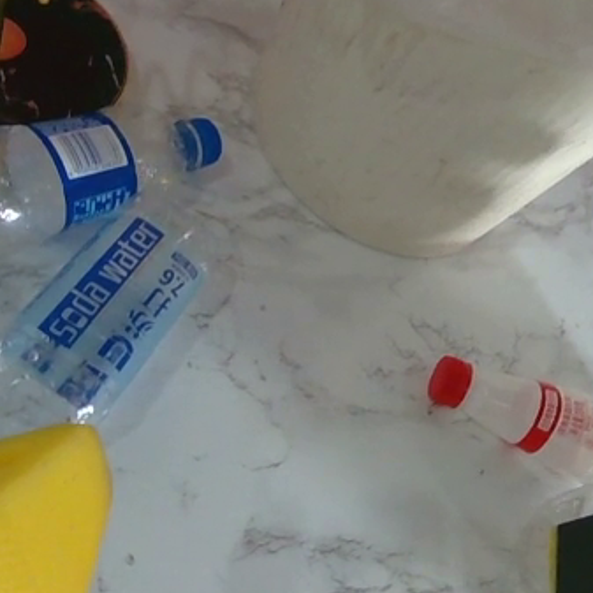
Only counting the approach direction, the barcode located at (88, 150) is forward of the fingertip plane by 10.0 inches.
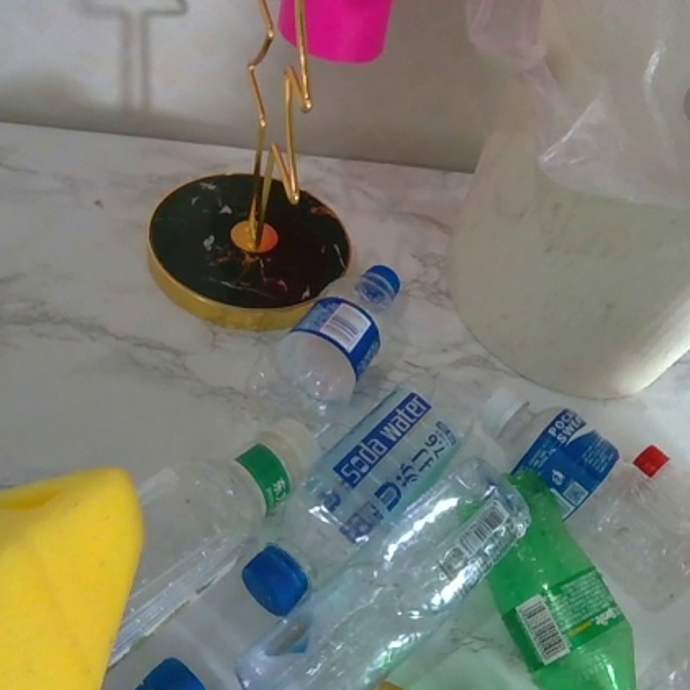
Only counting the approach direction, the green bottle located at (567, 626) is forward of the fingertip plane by 5.5 inches.
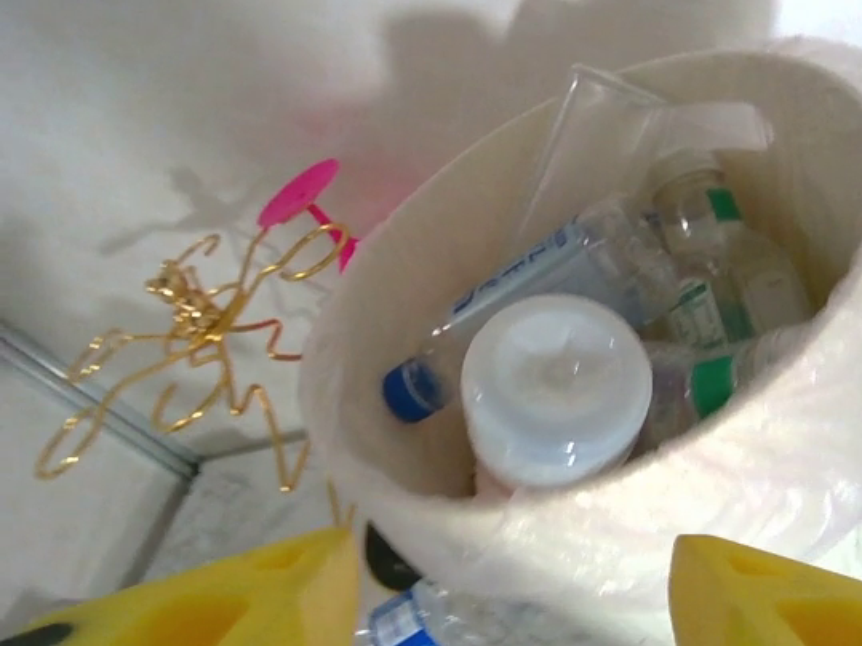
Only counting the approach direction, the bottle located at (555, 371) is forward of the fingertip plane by 3.5 inches.
